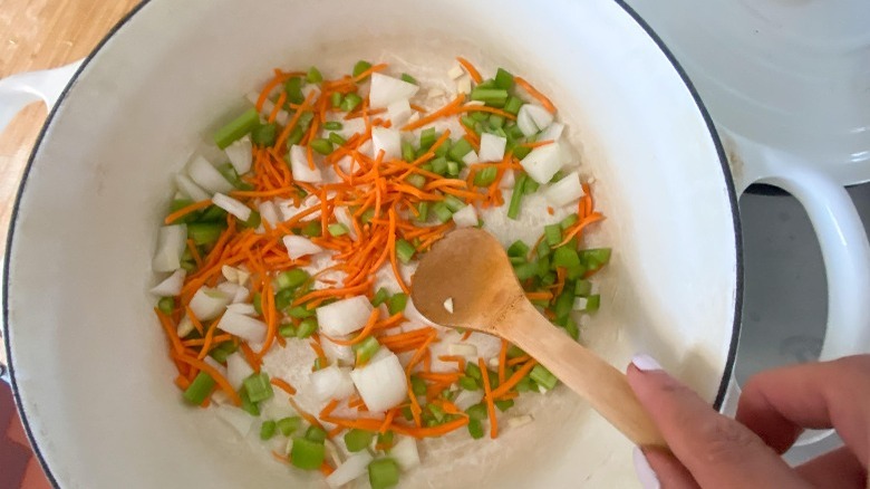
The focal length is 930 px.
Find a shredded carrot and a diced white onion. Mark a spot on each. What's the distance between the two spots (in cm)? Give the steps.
Shredded carrot: pixel (489, 400), depth ≈ 43.0 cm
Diced white onion: pixel (380, 383), depth ≈ 42.9 cm
Offset across the image ≈ 5.0 cm
Depth offset = 43.0 − 42.9 = 0.1 cm
Straight-line distance = √(offset across the image² + depth offset²) = √(5.0² + 0.1²) = 5.0 cm
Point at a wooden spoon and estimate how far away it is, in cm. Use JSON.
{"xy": [520, 324], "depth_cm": 39.5}
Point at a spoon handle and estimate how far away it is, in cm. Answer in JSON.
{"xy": [582, 374], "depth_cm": 36.5}
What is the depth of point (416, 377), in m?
0.442
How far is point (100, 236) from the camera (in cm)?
41.5
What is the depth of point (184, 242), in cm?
44.8
